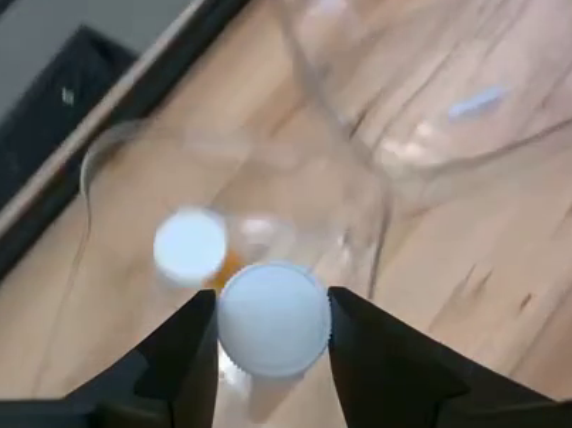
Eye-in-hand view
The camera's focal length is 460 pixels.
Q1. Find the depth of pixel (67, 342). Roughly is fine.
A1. Somewhere near 33 cm.

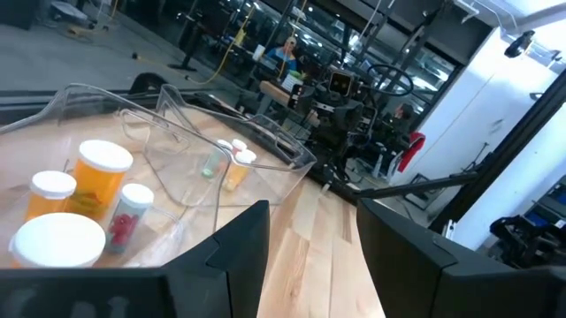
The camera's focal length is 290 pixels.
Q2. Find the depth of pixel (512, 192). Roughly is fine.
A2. Somewhere near 409 cm.

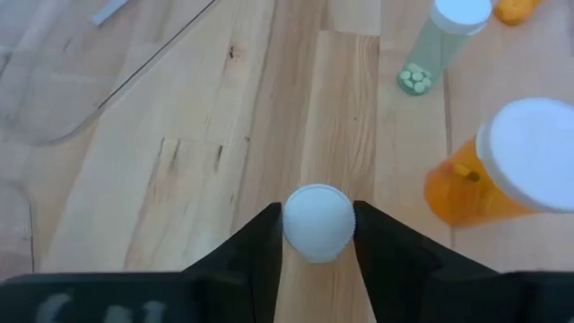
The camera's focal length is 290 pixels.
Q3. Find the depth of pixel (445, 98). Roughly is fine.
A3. Somewhere near 19 cm.

